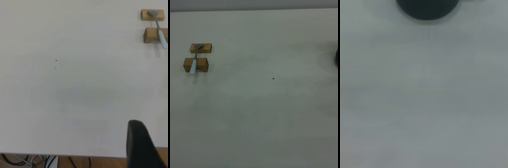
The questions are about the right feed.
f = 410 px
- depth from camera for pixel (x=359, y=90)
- 508mm
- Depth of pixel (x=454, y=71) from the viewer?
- 524mm
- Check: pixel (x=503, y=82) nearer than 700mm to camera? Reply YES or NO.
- YES
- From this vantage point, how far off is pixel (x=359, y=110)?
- 496mm
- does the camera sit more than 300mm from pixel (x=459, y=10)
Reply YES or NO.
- YES
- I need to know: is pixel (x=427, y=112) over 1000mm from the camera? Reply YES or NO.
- NO
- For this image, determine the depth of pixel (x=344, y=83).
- 511mm
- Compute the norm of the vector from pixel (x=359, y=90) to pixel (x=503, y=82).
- 182mm
